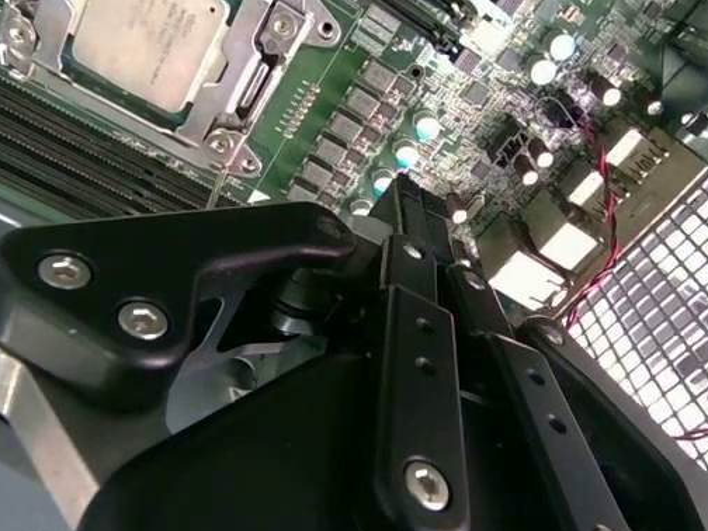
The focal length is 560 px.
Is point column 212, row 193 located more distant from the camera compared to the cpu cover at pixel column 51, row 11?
yes

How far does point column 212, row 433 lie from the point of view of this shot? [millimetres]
68

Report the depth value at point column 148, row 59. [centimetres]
17.5

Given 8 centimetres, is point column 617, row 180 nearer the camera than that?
no

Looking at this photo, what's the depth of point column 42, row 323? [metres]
0.067

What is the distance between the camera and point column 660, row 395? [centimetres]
14.6

